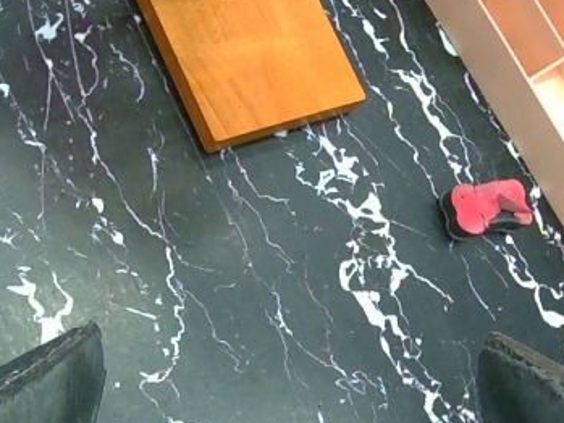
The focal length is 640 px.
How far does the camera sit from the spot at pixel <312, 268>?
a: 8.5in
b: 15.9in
b
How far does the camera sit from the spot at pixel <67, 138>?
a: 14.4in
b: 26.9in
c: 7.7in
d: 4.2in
a
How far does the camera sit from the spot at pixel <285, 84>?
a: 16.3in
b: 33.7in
a
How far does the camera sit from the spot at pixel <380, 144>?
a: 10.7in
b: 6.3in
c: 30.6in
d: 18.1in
d
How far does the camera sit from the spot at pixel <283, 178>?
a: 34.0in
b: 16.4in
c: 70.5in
b
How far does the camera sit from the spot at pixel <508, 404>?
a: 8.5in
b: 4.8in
b
